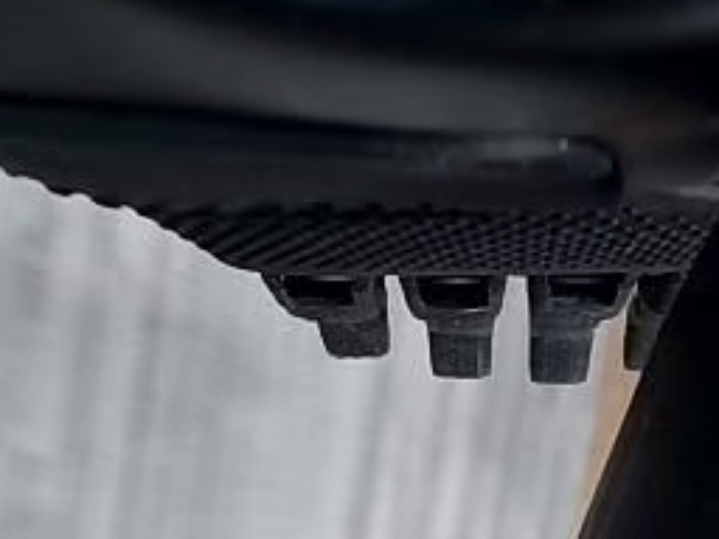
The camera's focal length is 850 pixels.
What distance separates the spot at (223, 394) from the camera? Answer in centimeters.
Depth: 79.9 cm.
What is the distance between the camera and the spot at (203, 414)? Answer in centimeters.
About 78.6 cm.
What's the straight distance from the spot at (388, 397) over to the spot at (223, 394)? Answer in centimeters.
It's about 20.1 cm.
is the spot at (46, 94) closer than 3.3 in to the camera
yes
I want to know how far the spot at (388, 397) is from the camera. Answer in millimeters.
Roughly 928 mm.
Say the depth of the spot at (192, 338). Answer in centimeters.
Its depth is about 77.7 cm.
